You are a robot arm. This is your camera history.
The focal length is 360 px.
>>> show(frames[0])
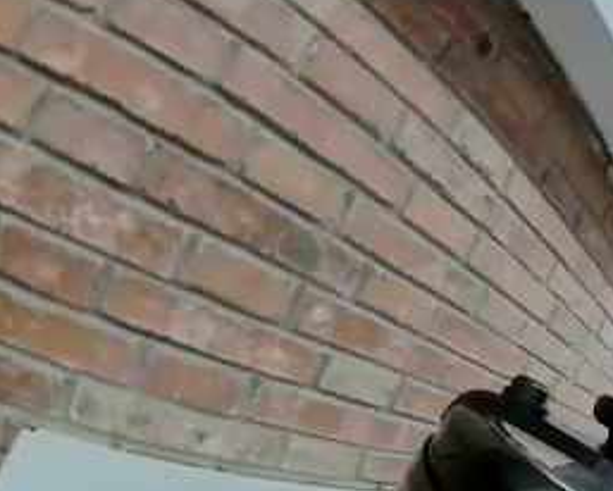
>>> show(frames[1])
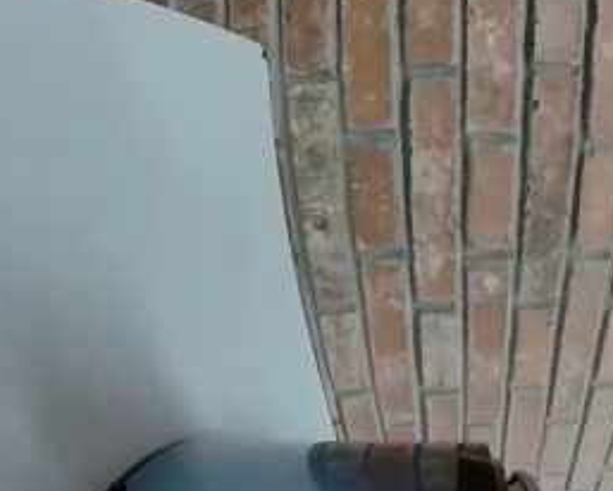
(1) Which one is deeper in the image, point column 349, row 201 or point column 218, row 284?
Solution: point column 349, row 201
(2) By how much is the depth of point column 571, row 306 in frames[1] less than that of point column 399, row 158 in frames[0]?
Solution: 10.4cm
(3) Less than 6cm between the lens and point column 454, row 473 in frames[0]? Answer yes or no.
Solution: no
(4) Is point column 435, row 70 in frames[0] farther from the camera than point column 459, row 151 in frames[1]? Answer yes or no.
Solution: yes
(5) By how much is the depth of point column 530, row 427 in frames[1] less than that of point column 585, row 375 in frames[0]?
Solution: 22.1cm
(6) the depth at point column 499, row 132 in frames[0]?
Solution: about 45.3cm
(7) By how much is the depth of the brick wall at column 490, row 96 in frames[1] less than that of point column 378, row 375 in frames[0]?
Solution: 12.9cm
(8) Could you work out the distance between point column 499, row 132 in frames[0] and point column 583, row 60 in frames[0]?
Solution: about 15.4cm
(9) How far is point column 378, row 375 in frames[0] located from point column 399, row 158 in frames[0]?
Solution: about 26.8cm
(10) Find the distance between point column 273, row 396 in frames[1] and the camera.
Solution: about 35.6cm
